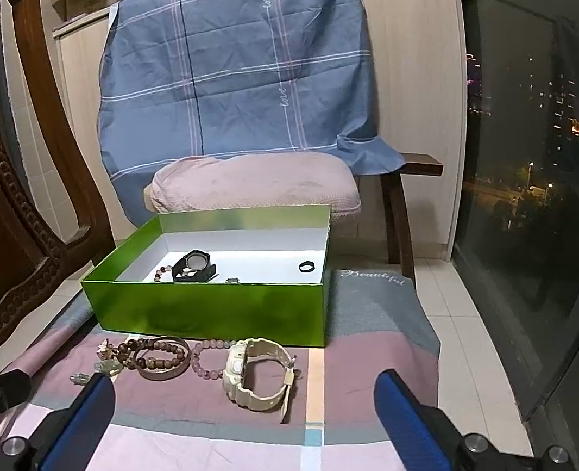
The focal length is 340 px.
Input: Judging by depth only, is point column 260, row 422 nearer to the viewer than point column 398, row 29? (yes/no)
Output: yes
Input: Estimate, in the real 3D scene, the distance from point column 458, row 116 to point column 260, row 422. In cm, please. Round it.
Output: about 118 cm
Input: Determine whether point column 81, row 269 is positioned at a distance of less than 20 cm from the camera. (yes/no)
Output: no
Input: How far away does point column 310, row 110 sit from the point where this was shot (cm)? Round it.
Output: about 105 cm
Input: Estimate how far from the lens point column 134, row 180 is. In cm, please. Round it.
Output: about 98 cm
